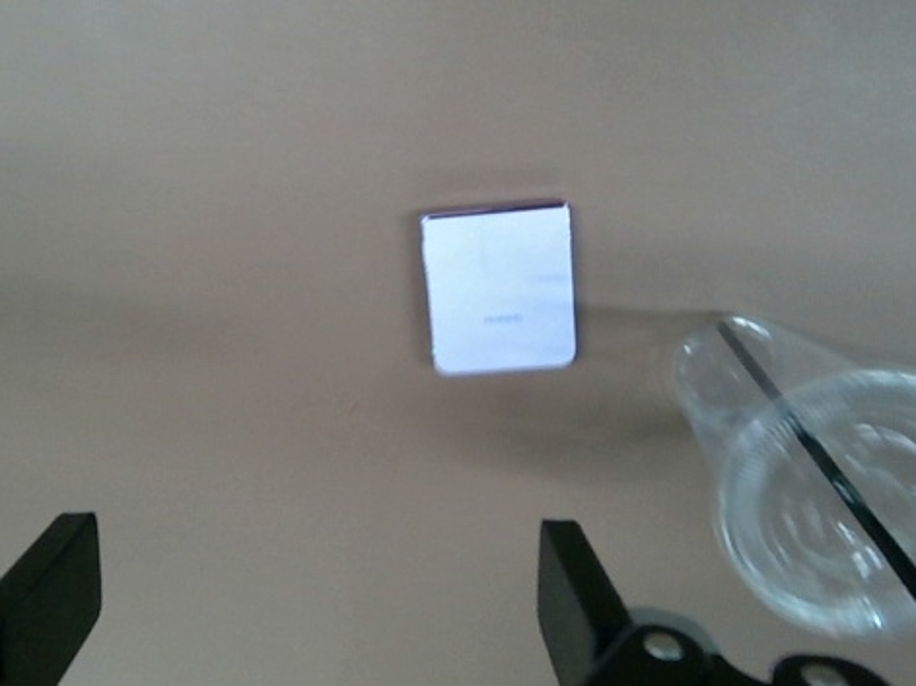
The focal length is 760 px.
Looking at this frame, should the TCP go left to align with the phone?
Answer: nope
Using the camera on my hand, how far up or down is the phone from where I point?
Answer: The up/down offset of the phone from the tool axis, in the end effector's frame, is 0.8 in up.
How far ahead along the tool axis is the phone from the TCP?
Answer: Counting only the direction the gripper points, the phone is ahead of the jaw tips by 9.2 in.
